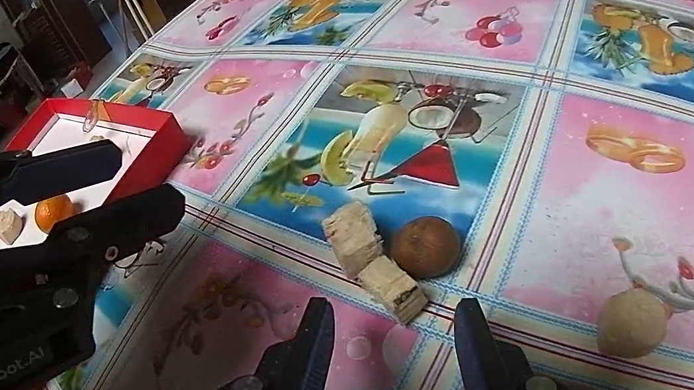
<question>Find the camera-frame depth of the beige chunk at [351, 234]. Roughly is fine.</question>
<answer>15 cm</answer>
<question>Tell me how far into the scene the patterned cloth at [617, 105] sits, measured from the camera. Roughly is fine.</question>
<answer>19 cm</answer>
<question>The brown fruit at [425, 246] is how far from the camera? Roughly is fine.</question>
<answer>14 cm</answer>
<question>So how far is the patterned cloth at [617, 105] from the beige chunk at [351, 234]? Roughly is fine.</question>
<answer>16 cm</answer>
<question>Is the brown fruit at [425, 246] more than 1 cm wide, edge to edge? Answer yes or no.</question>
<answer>yes</answer>
